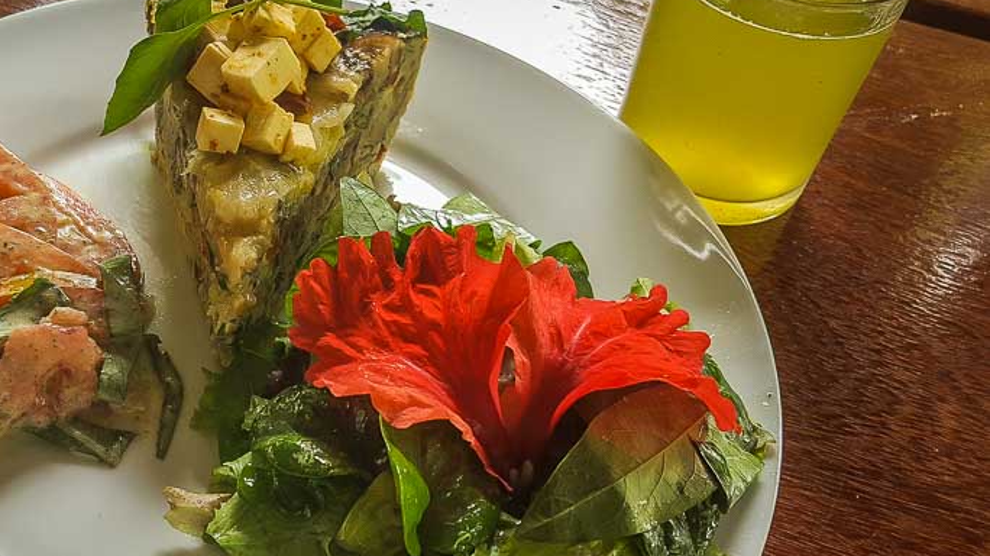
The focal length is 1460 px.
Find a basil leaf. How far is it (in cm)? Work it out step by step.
Pixel: (624, 471)
Edge pixels: (533, 539), (705, 410)
Size in the image = √((705 − 533)² + (539 − 410)²) = 215 px
Actual size ≈ 4.7 cm
Distance = focal length × actual size ÷ size in the image = 1460 × 4.7 ÷ 215 = 31.9 cm
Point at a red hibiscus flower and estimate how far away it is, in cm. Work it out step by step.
Pixel: (472, 340)
Edge pixels: (294, 314), (728, 401)
Size in the image = √((728 − 294)² + (401 − 314)²) = 443 px
Actual size ≈ 9.7 cm
Distance = focal length × actual size ÷ size in the image = 1460 × 9.7 ÷ 443 = 32.0 cm
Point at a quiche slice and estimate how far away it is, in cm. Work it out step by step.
Pixel: (274, 144)
Edge pixels: (201, 297), (337, 19)
Size in the image = √((337 − 201)² + (297 − 19)²) = 309 px
Actual size ≈ 8.2 cm
Distance = focal length × actual size ÷ size in the image = 1460 × 8.2 ÷ 309 = 38.7 cm
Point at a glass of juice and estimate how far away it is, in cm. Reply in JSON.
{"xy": [763, 38], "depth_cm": 38.2}
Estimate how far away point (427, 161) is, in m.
0.432
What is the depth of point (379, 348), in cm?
32.0
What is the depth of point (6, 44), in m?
0.432
